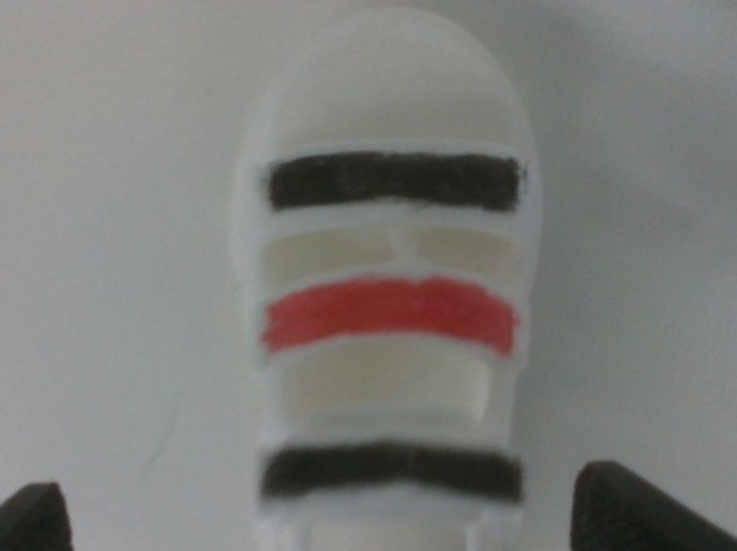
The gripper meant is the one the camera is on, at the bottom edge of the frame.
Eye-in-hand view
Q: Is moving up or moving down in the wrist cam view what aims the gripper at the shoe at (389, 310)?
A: up
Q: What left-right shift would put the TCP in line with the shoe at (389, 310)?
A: right by 0.7 cm
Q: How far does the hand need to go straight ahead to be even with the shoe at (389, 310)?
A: about 0.8 cm
